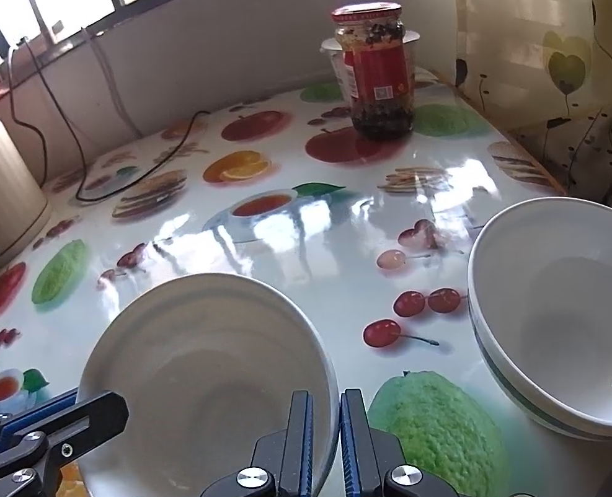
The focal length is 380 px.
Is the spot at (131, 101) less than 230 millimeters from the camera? no
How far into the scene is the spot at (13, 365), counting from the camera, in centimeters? 25.9 centimeters
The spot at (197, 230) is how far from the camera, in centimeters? 32.4 centimeters
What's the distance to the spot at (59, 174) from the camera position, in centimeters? 59.2 centimeters
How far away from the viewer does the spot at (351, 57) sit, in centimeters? 32.4 centimeters
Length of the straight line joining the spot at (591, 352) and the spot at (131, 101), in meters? 0.659 meters
